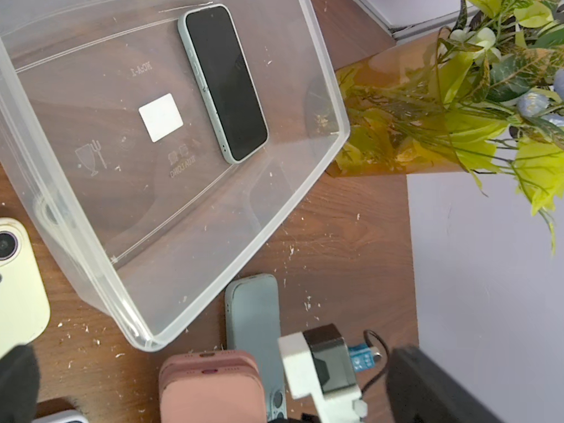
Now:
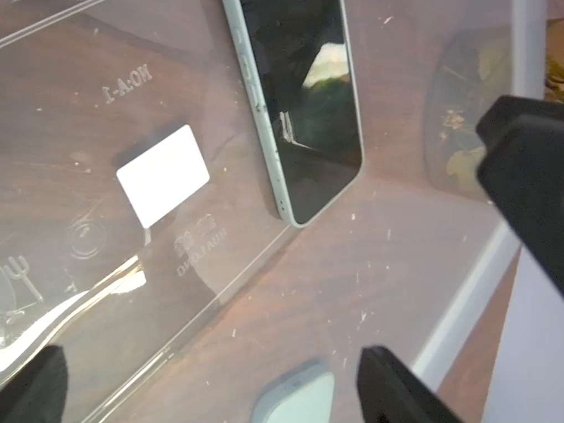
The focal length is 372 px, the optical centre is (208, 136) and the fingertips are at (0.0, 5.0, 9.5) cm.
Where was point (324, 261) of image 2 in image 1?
[256, 197]
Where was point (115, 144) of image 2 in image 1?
[137, 97]
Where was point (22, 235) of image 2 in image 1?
[98, 132]
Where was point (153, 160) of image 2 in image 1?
[155, 107]
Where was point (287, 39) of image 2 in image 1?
[211, 59]
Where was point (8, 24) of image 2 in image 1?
[92, 37]
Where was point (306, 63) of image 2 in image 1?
[222, 71]
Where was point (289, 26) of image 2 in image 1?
[211, 53]
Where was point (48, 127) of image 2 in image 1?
[108, 84]
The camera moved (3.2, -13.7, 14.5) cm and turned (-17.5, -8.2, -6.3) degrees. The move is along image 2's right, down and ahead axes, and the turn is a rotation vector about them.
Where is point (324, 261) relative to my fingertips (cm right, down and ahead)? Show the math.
Match in image 1: (256, 197)
Lens distortion: small
Corrected for the turn = (256, 197) rotated by (17.5, 8.2, 6.3) degrees = (311, 91)
Shift in y = 91 - 261 = -170 px
Pixels from centre = 91 - 136 = -45 px
Depth = (focal length × move down - pixels from centre × move ahead) / shift = (372 × (-13.7) - (-45) × 14.5) / (-170) = (-5096.4 - (-652.5)) / (-170) = -4443.9 / (-170) = 26.1 cm
Right of the camera ≈ 8.2 cm
Down from the camera ≈ 8.2 cm
Offset = (right, down, depth) - fingertips = (8.2, 8.2, 26.1) - (0.0, 5.0, 9.5) = (8.2, 3.2, 16.6) cm
Is that point where the fingertips would close? no
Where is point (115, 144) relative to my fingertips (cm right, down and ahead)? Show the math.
Match in image 1: (137, 97)
Lens distortion: small
Corrected for the turn = (137, 97) rotated by (17.5, 8.2, 6.3) degrees = (199, -29)
Shift in y = -29 - 144 = -173 px
Pixels from centre = -29 - 136 = -165 px
Depth = (focal length × move down - pixels from centre × move ahead) / shift = (372 × (-13.7) - (-165) × 14.5) / (-173) = (-5096.4 - (-2392.5)) / (-173) = -2703.9 / (-173) = 15.6 cm
Right of the camera = (x - centre x) × depth / focal length = (115 - 208) × 15.6 / 372 = -3.9 cm
Down from the camera = (y - centre y) × depth / focal length = (144 - 136) × 15.6 / 372 = 0.3 cm
Offset = (right, down, depth) - fingertips = (-3.9, 0.3, 15.6) - (0.0, 5.0, 9.5) = (-3.9, -4.7, 6.1) cm
Is that point where the fingertips would close? no
